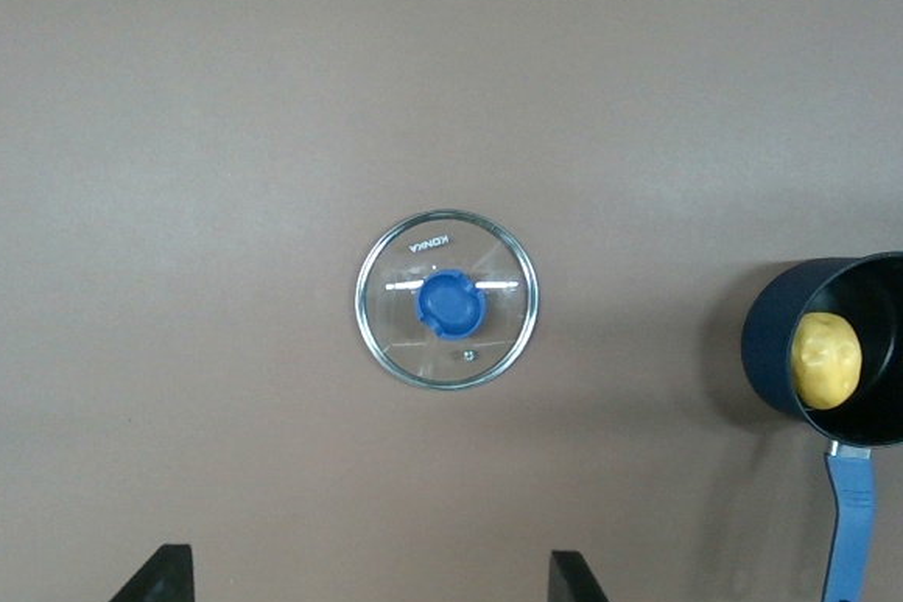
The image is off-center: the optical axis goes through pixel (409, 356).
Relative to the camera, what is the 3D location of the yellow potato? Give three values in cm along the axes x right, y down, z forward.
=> (37.1, -1.2, 53.3)
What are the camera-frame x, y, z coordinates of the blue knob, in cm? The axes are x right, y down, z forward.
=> (3.7, -4.6, 52.4)
